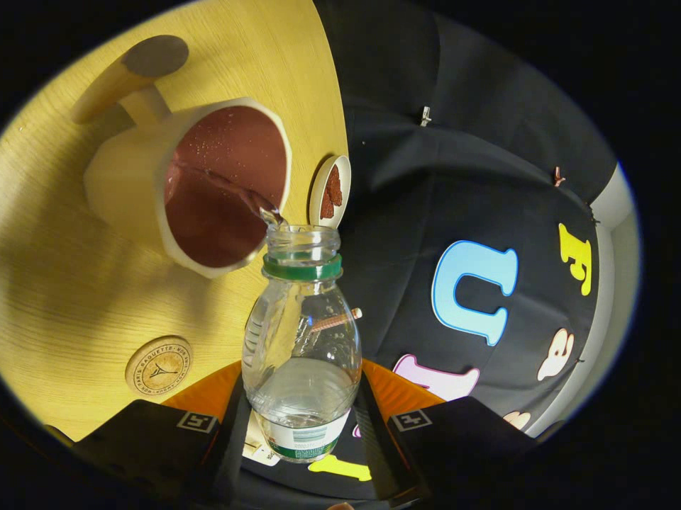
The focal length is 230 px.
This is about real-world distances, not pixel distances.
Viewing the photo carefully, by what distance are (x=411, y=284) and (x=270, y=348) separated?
0.57 m

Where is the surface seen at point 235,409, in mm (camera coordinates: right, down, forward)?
(-42, 76, 70)

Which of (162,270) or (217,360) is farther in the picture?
(217,360)

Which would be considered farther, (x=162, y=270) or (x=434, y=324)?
(x=434, y=324)

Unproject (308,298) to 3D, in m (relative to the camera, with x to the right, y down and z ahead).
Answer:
(-0.013, 0.020, 0.090)

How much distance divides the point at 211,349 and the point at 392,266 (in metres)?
0.51

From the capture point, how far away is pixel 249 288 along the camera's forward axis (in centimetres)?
31.7

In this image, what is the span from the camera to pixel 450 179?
747mm

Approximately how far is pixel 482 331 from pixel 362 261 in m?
0.43

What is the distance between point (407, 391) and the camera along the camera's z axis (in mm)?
90

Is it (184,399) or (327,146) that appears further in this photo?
(327,146)

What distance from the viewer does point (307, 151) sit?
362mm

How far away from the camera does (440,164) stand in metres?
0.78

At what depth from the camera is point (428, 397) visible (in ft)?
0.27

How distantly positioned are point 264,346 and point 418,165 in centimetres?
89.4

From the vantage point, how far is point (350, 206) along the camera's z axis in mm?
742

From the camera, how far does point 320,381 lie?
0.09 meters
